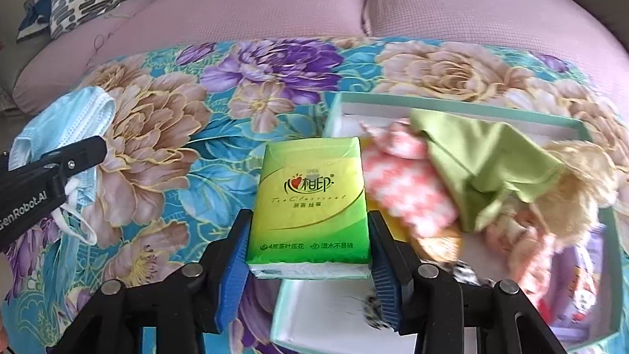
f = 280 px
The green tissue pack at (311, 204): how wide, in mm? 45 mm
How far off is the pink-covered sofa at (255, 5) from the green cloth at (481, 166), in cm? 53.8 cm
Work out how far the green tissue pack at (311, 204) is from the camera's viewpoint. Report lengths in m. 0.111 m
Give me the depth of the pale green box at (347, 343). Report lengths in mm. 164 mm
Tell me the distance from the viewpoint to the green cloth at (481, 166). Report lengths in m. 0.187 m
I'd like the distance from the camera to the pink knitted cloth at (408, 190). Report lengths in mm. 186 mm
